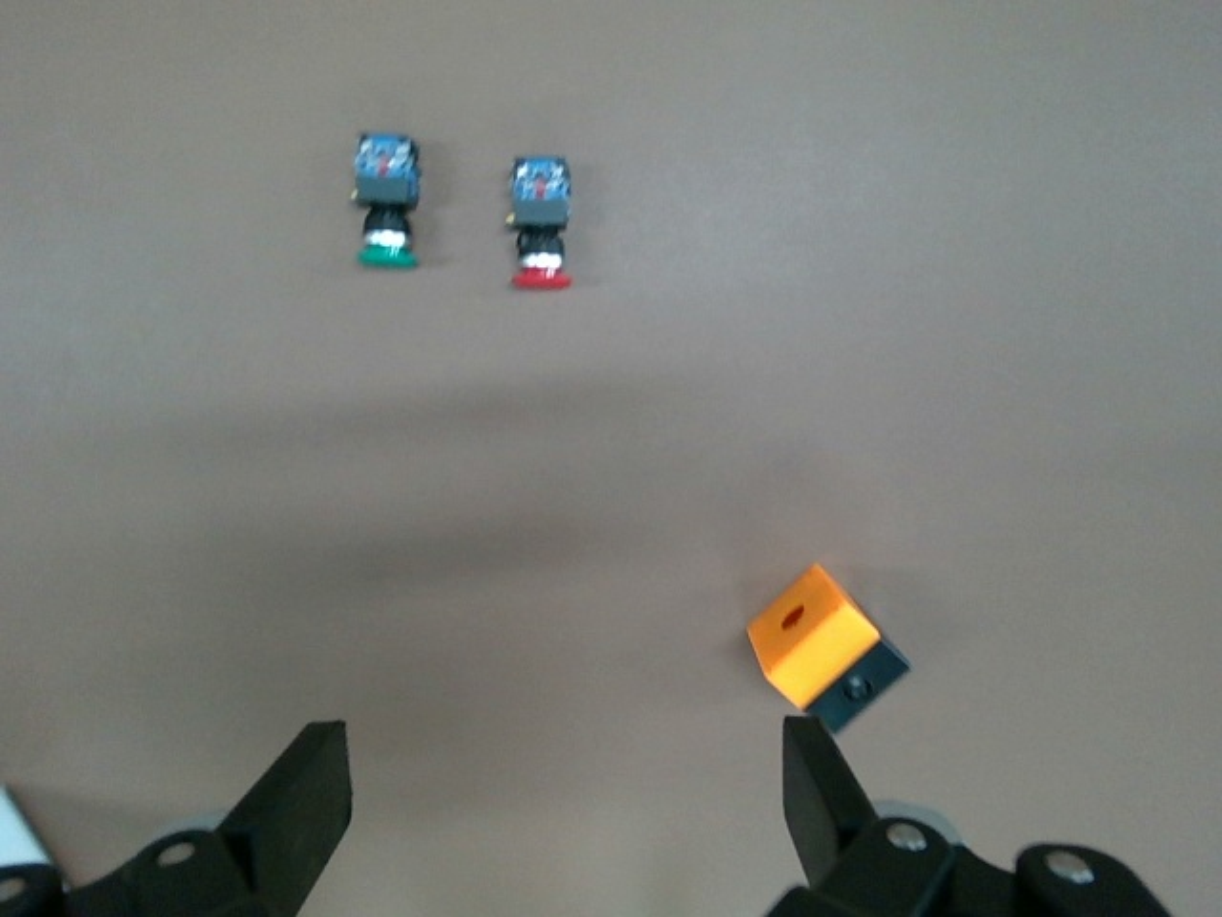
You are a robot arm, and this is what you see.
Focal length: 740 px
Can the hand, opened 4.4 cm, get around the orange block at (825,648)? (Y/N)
N
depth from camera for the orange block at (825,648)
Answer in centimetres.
Approximately 47.4 cm
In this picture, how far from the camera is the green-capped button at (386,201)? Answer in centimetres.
Approximately 46.1 cm
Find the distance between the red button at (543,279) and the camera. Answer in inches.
Approximately 18.6 in
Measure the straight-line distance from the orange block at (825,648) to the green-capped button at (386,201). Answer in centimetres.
Approximately 39.7 cm
